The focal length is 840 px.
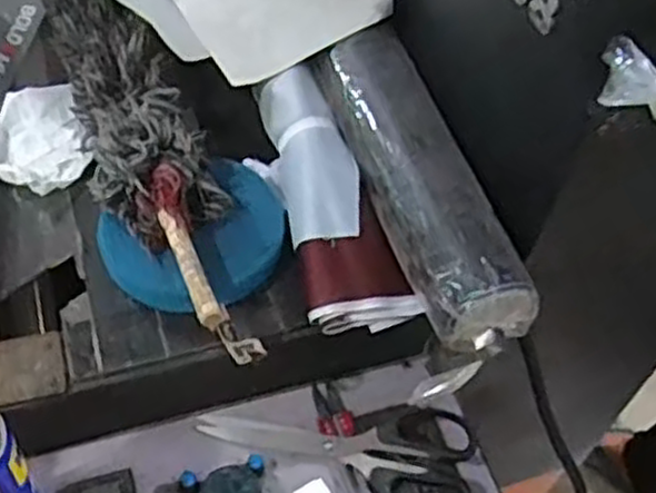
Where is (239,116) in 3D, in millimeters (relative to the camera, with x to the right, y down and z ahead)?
(-81, -118, 753)

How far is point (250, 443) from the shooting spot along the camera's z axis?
640 millimetres

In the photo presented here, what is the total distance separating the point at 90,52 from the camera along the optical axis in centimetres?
69.3

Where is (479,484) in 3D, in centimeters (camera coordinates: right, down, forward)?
(11.2, 17.7, 64.4)

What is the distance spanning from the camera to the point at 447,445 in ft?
2.146

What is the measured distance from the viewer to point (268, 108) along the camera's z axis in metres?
0.702

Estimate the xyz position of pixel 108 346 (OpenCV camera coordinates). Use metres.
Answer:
(-0.157, 0.071, 0.593)

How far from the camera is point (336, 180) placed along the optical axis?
640 millimetres

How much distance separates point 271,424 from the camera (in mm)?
651

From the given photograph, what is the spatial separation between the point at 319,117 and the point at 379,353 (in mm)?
258

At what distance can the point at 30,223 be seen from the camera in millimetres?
664

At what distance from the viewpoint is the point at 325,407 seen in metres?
0.666

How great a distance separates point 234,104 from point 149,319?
234mm

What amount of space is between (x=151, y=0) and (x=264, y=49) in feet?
0.365

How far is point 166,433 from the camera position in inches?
25.26

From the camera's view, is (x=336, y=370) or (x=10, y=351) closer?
(x=10, y=351)

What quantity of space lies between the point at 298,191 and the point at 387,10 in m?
0.195

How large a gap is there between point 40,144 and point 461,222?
0.369 metres

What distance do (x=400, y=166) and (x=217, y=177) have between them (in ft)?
0.469
